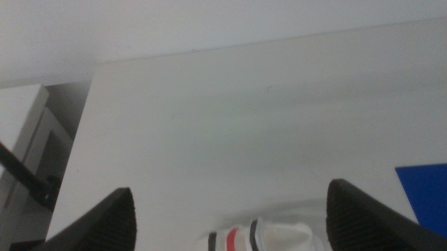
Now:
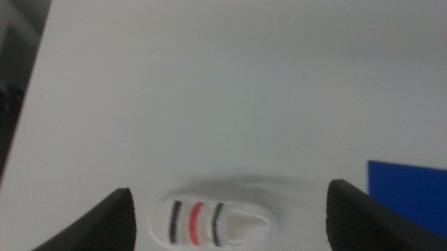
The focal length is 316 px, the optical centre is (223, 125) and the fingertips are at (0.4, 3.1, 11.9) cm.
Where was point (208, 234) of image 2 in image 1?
out of view
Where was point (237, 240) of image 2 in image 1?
out of view
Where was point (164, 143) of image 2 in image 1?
[193, 188]
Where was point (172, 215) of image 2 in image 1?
[209, 248]
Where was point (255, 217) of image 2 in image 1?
[294, 230]
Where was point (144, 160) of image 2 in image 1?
[176, 206]
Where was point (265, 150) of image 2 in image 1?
[290, 177]
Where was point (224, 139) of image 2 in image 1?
[249, 175]
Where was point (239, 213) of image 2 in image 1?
[276, 228]
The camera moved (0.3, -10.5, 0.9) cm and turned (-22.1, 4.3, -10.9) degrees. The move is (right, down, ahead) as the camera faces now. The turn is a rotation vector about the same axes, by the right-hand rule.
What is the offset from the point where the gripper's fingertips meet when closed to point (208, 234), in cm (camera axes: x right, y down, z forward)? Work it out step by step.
Same point in image 1: out of view, so can't triangulate
Estimated depth ≈ 30.7 cm
Right of the camera = (x - centre x) * depth / focal length = (208 - 223) * 30.7 / 316 = -1.5 cm
Down from the camera = (y - centre y) * depth / focal length = (234 - 125) * 30.7 / 316 = 10.6 cm
Offset = (right, down, depth) - fingertips = (-1.5, 10.6, 30.7) - (0.4, 3.1, 11.9) = (-1.9, 7.5, 18.8) cm
Would closing now pinch that exact spot? no
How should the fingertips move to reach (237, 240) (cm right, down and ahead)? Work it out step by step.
Same point in image 1: out of view, so can't triangulate
Estimated depth ≈ 31.8 cm
Right of the camera = (x - centre x) * depth / focal length = (237 - 223) * 31.8 / 316 = 1.4 cm
Down from the camera = (y - centre y) * depth / focal length = (240 - 125) * 31.8 / 316 = 11.6 cm
Offset = (right, down, depth) - fingertips = (1.4, 11.6, 31.8) - (0.4, 3.1, 11.9) = (1.0, 8.5, 19.9) cm
Would closing now pinch that exact spot? no
